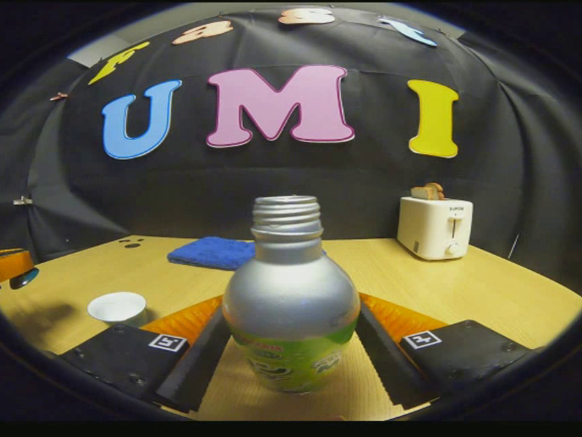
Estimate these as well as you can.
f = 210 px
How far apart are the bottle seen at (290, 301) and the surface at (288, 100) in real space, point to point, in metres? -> 0.501 metres.
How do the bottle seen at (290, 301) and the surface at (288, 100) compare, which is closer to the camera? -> The bottle seen at (290, 301).
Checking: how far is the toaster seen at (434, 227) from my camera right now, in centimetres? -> 37.3 centimetres.
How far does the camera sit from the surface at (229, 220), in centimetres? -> 54.7 centimetres.
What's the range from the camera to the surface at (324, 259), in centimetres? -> 9.8 centimetres.
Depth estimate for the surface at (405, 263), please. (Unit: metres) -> 0.386 metres.
